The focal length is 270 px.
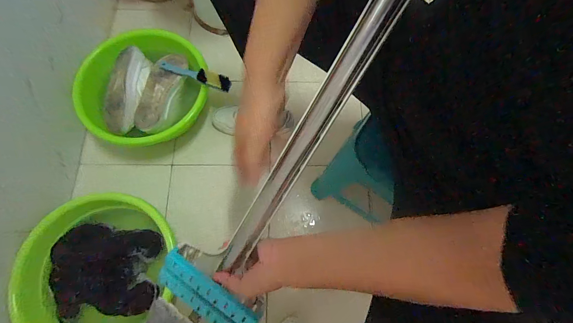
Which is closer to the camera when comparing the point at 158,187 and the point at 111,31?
the point at 158,187

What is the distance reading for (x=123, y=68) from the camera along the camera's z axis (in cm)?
75.7

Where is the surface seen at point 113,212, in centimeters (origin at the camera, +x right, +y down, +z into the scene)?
(-45.0, 13.1, 70.9)

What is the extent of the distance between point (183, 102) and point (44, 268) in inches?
20.03

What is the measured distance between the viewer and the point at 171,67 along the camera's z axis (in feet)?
2.60

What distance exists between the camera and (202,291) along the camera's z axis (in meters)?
0.40

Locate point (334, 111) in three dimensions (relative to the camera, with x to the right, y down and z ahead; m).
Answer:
(0.054, -0.056, 0.307)

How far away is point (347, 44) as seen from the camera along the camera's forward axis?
28.2 cm

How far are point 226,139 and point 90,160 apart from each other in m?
0.39

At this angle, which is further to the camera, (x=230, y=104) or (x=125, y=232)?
(x=230, y=104)

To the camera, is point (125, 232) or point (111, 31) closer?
point (125, 232)

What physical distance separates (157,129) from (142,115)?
52 mm

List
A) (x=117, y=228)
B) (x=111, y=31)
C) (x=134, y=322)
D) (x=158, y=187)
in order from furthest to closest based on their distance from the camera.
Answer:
(x=111, y=31)
(x=158, y=187)
(x=117, y=228)
(x=134, y=322)

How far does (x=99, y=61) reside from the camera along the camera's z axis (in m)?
0.72

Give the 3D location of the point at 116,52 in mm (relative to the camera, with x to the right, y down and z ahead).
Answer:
(-466, -301, 750)

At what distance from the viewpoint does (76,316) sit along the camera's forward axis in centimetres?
61.6

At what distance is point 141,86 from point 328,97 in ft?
2.23

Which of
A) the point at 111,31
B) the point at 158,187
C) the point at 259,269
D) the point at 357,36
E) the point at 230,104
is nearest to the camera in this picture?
the point at 357,36

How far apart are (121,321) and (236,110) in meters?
0.60

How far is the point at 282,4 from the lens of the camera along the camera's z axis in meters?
0.29

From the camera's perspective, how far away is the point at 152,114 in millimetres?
739

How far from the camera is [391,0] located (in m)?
0.26

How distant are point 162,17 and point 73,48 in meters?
0.34
